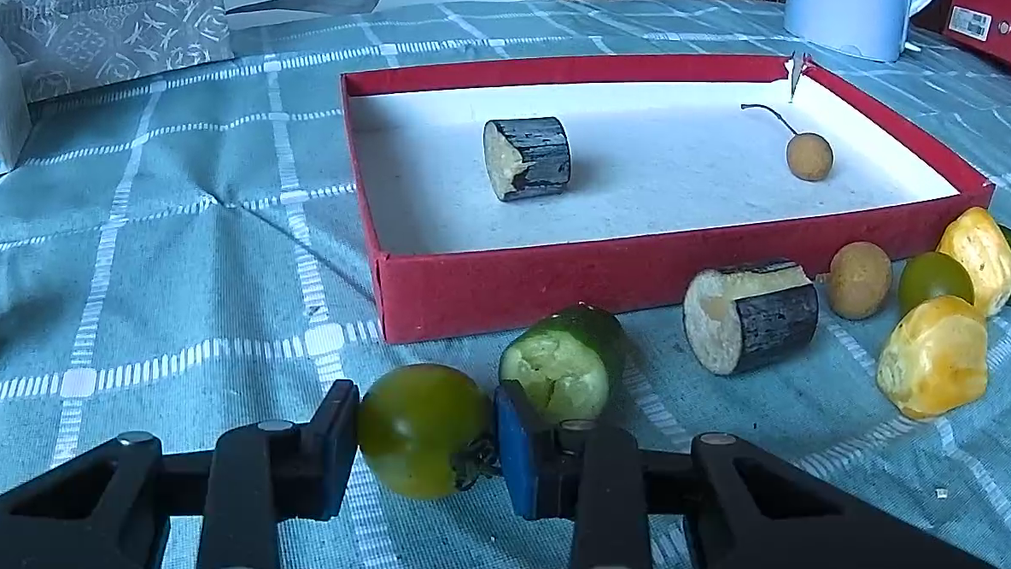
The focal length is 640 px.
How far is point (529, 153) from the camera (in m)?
0.257
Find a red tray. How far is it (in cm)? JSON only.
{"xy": [502, 307], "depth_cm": 20.0}
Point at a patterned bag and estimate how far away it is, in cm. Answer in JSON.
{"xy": [92, 8], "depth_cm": 42.0}
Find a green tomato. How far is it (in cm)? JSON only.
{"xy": [421, 431], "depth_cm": 13.2}
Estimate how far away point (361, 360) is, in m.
0.200
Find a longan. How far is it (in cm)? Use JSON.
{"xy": [809, 157], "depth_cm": 29.0}
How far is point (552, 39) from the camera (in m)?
0.518
